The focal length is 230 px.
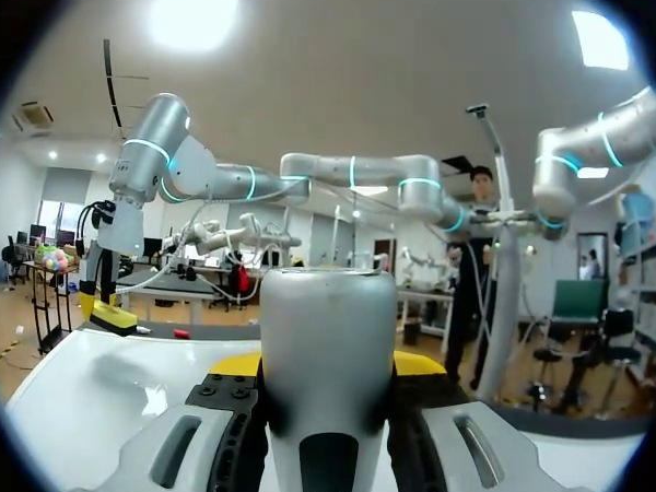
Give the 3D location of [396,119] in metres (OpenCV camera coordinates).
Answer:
(0.759, -1.428, 2.249)

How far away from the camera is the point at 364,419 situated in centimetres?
6.8

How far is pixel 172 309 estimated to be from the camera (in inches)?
117.04

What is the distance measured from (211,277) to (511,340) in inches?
182.34

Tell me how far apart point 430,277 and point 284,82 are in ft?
11.954

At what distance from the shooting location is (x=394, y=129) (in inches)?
96.25

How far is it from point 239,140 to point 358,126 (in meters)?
1.685

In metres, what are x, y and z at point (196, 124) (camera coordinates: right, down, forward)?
(-1.753, -1.639, 2.410)

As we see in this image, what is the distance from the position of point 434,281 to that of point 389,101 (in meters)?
2.917

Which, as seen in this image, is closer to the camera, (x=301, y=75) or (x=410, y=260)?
(x=301, y=75)

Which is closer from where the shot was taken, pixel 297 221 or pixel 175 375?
pixel 175 375

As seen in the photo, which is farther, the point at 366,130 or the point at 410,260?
the point at 410,260

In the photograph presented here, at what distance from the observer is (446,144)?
2.501m

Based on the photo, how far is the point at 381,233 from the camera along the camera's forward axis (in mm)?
5598

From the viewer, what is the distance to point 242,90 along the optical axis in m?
1.883

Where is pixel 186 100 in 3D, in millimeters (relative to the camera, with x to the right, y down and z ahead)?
(-1612, -1679, 1880)

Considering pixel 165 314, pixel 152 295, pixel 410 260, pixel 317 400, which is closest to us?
pixel 317 400

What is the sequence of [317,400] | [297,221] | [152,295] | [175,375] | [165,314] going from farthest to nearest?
[297,221] > [165,314] > [152,295] > [175,375] > [317,400]

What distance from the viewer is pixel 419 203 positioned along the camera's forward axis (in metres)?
0.589

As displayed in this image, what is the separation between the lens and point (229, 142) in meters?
2.981

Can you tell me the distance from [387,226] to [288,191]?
16.645 ft

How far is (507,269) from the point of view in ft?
2.386

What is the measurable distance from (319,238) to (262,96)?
4121mm
